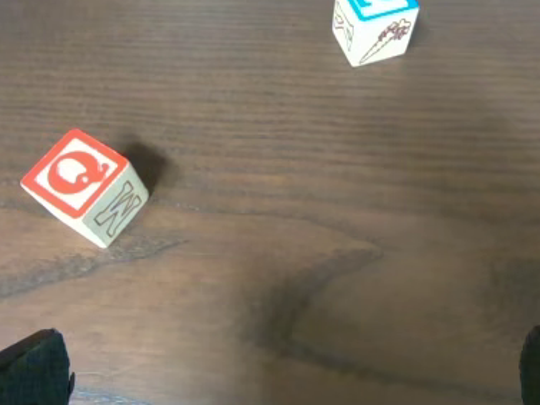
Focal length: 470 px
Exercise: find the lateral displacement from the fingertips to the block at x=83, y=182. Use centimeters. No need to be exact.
left by 8 cm

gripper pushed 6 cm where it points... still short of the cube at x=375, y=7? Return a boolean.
true

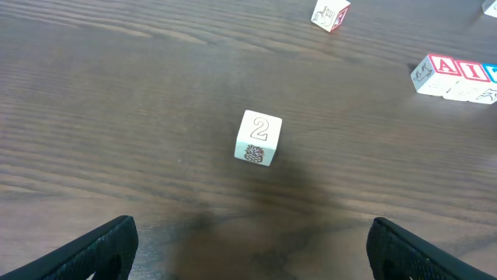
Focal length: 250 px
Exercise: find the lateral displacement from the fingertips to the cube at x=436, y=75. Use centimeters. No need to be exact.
right by 19 cm

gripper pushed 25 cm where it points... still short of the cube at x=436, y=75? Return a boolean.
false

